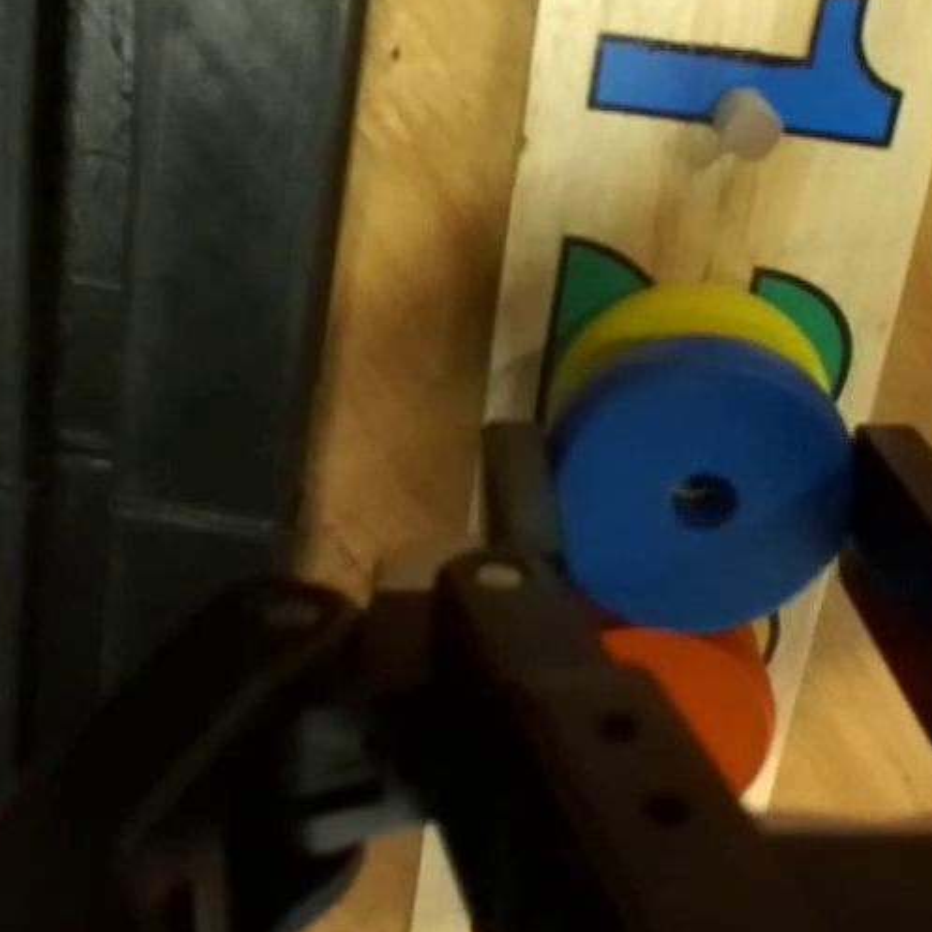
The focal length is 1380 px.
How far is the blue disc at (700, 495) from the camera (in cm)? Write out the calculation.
True size ≈ 3.6 cm
Opposite edges: (700, 338), (700, 631)
Apparent size = 631 − 338 = 293 px
Distance = focal length × true size ÷ apparent size = 1380 × 3.6 ÷ 293 = 17.0 cm
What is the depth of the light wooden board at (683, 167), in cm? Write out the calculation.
True size ≈ 5.3 cm
Opposite edges: (522, 146), (923, 200)
Apparent size = √((923 − 522)² + (200 − 146)²) = 405 px
Distance = focal length × true size ÷ apparent size = 1380 × 5.3 ÷ 405 = 18.1 cm
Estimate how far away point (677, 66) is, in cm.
17.4
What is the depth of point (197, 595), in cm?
19.8
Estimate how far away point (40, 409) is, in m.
0.195
